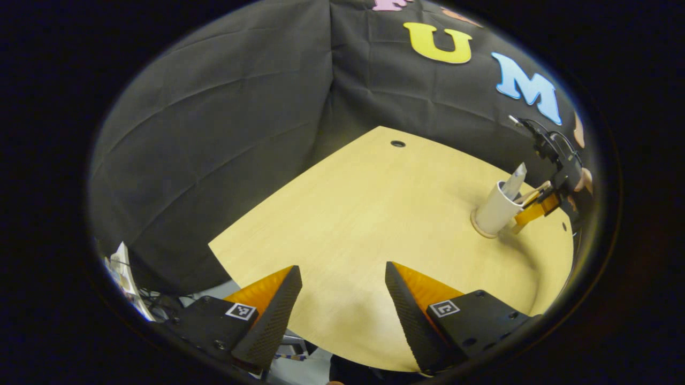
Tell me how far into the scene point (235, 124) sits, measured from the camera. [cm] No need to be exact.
50 cm
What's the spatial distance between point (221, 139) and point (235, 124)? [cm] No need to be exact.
8 cm
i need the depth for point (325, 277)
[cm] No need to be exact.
24 cm
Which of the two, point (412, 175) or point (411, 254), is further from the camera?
point (412, 175)
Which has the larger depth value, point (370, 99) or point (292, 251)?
point (370, 99)
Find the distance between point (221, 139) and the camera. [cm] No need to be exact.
48 cm
